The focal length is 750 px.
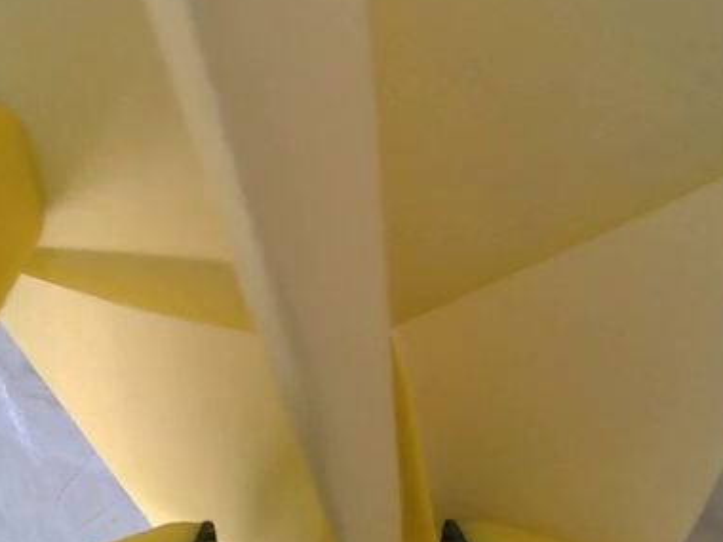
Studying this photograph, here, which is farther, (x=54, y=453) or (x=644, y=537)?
(x=54, y=453)

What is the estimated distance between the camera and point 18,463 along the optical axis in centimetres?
15.9

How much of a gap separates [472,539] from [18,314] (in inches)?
3.80

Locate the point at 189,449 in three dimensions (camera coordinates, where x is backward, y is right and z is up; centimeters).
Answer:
(-12.5, -2.9, -3.0)

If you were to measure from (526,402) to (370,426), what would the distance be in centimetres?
2.0

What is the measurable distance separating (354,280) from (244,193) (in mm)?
18

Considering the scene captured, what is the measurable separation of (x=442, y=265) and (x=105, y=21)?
5.9 cm

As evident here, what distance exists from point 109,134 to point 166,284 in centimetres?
2.4

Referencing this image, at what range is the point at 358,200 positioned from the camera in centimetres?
9.3

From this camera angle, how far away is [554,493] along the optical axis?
0.091 m

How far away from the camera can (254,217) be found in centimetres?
9.7

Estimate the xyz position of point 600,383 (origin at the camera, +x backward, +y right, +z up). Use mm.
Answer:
(-84, 26, -12)

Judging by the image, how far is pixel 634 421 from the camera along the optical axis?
8.3 centimetres

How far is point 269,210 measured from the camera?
0.318 ft

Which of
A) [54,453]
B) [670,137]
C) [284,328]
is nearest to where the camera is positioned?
[670,137]

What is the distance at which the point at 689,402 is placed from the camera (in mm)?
79

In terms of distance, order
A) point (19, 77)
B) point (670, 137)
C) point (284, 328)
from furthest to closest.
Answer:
point (19, 77) > point (284, 328) > point (670, 137)

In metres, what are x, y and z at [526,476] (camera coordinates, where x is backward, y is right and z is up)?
(-0.092, 0.020, -0.025)

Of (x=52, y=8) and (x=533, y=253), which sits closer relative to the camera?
(x=533, y=253)

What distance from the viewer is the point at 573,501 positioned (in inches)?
3.55

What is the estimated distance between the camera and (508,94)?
0.259 feet

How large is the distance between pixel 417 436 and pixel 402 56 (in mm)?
48
